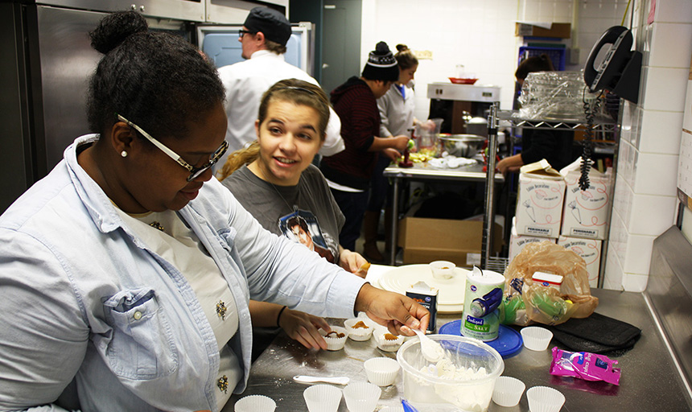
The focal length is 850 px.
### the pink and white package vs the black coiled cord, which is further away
Farther: the black coiled cord

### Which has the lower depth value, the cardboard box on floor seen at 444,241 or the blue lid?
That's the blue lid.

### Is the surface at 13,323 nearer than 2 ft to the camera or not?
nope

